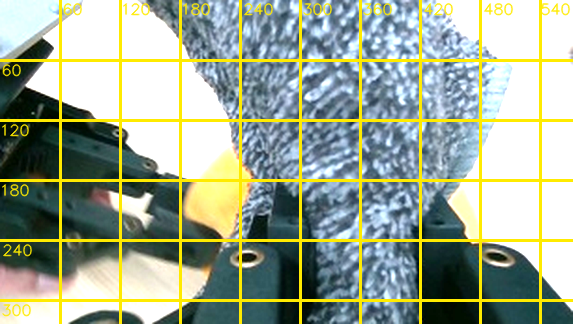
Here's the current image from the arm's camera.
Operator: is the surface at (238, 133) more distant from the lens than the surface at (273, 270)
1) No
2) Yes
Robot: 2)
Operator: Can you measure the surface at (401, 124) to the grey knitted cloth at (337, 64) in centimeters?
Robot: 1.6 cm
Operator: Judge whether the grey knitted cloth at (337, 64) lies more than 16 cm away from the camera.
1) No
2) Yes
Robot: 1)
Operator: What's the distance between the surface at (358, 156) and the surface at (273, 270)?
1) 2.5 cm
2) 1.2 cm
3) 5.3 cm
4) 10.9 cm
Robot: 1)
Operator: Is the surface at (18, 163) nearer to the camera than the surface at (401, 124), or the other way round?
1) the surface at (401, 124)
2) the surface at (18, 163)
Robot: 1)
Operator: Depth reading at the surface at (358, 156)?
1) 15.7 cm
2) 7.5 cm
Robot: 2)
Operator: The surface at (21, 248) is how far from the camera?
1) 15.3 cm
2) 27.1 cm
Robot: 1)
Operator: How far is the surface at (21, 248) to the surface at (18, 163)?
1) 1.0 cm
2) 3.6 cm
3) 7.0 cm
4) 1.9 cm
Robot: 2)
